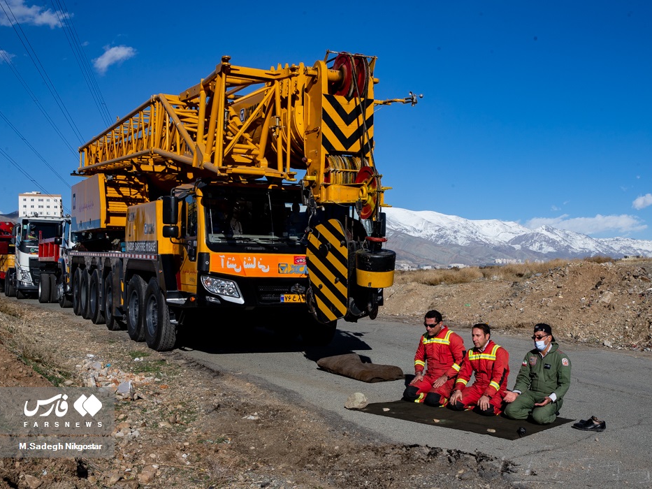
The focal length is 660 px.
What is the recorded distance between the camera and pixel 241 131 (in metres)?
10.5

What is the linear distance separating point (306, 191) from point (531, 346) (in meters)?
5.88

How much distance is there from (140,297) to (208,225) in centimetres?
317

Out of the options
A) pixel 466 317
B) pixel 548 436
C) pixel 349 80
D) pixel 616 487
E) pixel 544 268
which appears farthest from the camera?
pixel 544 268

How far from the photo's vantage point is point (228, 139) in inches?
439

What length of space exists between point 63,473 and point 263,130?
6883 millimetres

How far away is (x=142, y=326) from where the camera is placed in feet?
40.8

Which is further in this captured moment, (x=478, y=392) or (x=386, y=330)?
(x=386, y=330)

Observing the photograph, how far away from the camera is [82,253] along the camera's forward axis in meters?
17.6

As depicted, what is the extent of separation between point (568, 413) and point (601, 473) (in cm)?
209

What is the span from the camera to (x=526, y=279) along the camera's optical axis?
74.8 feet

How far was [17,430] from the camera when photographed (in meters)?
5.30

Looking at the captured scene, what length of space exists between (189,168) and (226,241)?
285 centimetres

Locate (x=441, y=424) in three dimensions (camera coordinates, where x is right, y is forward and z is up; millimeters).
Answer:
(1184, 6760, -1847)

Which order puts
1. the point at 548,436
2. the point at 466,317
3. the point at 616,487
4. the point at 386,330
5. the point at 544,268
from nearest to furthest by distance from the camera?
the point at 616,487, the point at 548,436, the point at 386,330, the point at 466,317, the point at 544,268

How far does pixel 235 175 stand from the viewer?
1041cm

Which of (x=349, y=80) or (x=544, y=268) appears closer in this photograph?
(x=349, y=80)

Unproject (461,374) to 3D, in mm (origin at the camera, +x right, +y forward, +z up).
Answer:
(1577, 7657, -1507)

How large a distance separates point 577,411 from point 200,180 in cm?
640

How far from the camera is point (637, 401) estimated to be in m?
7.91

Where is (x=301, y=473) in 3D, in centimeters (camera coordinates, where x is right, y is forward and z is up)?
(-20, 537, -187)

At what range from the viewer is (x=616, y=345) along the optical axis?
13887 millimetres
